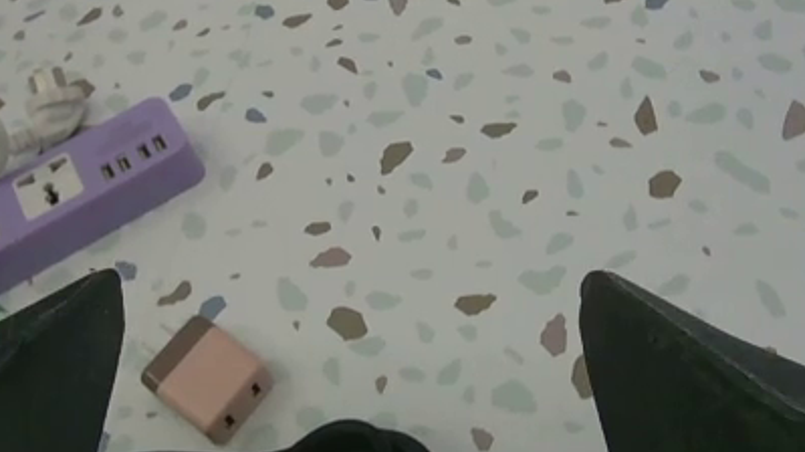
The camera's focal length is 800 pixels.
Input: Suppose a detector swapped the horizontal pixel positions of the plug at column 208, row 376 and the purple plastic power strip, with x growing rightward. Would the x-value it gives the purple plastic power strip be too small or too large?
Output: Too large.
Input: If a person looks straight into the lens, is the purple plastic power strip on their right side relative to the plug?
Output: Yes.
